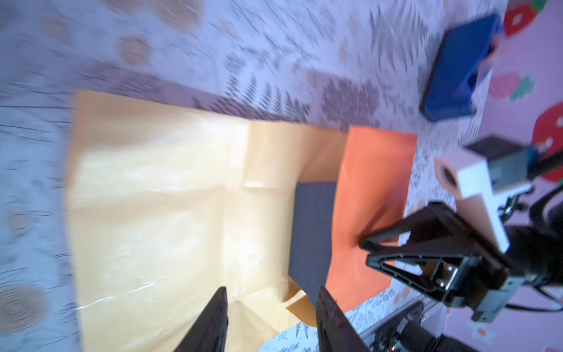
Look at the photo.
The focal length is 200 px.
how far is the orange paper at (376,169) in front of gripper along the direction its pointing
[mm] approximately 134mm
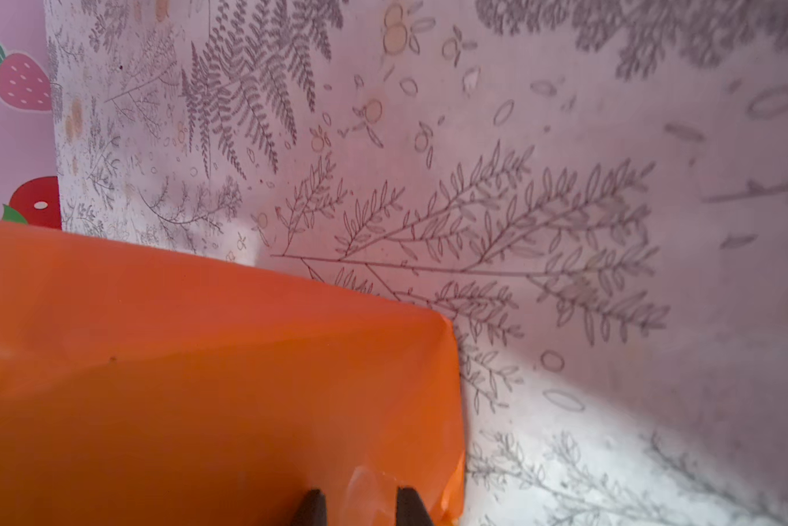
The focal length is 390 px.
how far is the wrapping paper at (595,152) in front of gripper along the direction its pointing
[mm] approximately 50mm
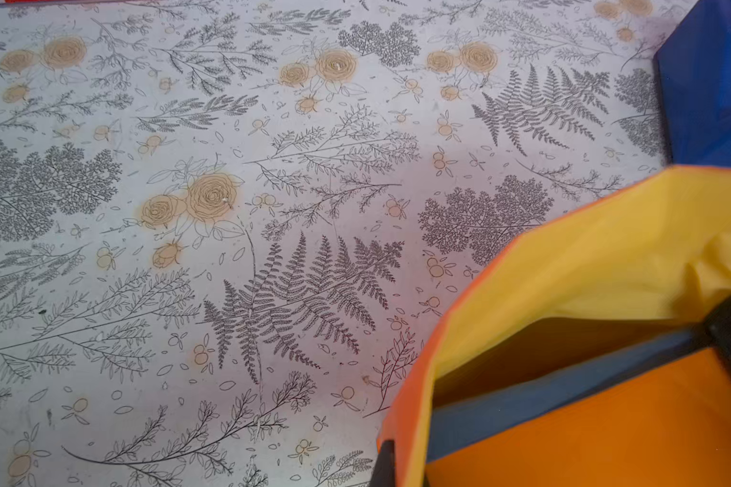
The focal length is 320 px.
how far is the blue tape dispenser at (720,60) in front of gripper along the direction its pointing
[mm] approximately 243mm
